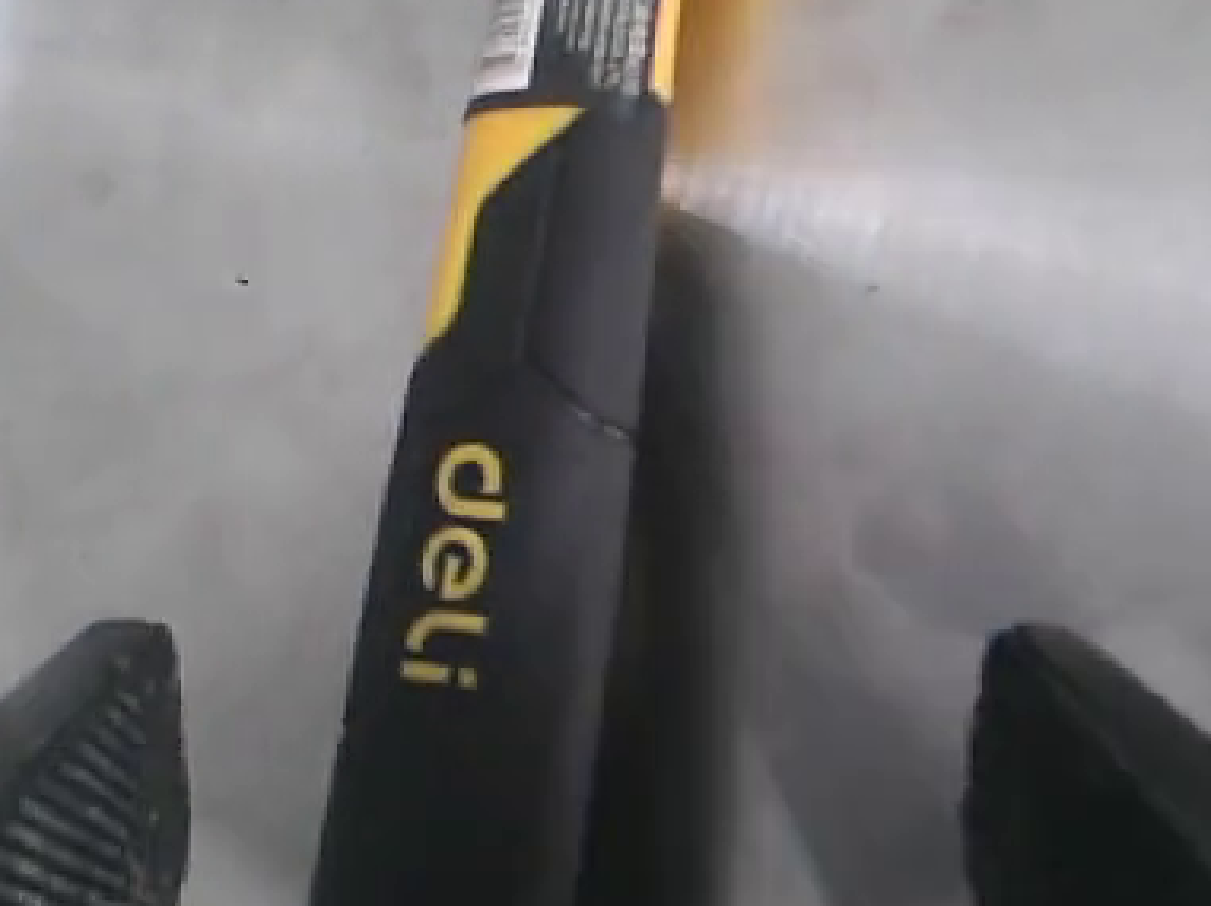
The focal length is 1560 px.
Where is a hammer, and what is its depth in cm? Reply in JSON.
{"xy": [462, 777], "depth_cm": 16.1}
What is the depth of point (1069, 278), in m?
0.17
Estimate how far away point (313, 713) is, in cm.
20.9
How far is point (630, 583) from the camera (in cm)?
19.2
